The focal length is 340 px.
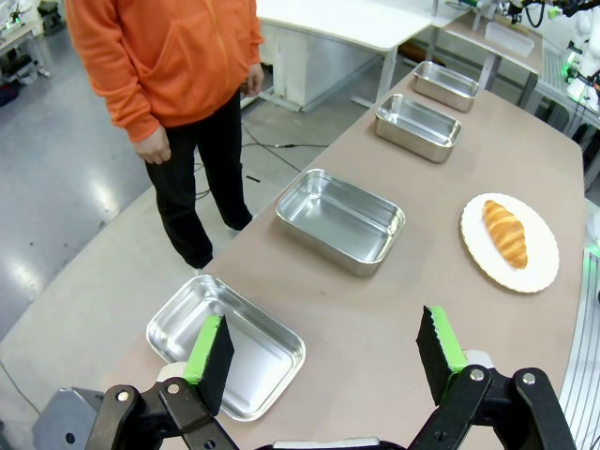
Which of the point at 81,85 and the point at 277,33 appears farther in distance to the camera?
the point at 81,85

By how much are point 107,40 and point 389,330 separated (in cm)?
70.1

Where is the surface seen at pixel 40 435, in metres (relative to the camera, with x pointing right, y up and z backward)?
(-0.753, -0.597, -0.639)

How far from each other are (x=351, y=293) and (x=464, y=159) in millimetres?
432

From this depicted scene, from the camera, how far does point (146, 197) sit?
1.753m

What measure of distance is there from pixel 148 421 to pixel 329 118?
89.94 inches

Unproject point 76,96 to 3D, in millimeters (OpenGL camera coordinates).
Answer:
(-2028, 1216, -2447)

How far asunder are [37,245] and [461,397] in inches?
82.78

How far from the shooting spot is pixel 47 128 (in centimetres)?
216.2

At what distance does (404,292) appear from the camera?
19.53 inches

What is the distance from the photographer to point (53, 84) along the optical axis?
2643mm

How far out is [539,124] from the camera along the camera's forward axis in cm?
82.4

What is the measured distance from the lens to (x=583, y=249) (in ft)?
1.802

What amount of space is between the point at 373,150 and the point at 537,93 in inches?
57.74

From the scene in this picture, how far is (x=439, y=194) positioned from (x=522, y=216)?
18.8cm

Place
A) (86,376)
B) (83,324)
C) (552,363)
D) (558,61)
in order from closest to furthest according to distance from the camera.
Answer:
(552,363), (86,376), (83,324), (558,61)

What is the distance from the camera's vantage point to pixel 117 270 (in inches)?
58.04

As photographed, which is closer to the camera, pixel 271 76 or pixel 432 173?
pixel 432 173

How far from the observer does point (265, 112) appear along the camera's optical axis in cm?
222.0

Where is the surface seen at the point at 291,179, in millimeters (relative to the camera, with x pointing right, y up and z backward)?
(-48, 277, -1848)

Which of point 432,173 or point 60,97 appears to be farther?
point 60,97

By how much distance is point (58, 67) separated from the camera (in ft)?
9.527

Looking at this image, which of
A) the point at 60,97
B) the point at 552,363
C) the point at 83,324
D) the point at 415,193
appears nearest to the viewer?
the point at 552,363
